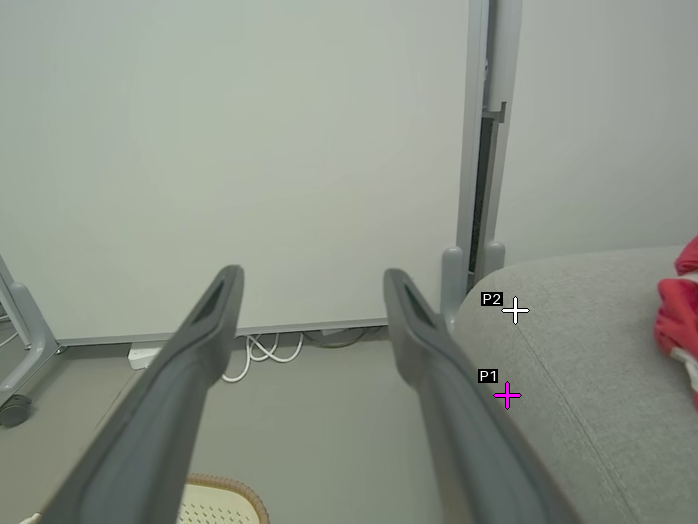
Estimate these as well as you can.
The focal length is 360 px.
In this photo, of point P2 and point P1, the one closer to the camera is point P1.
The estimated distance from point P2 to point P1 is 9cm.
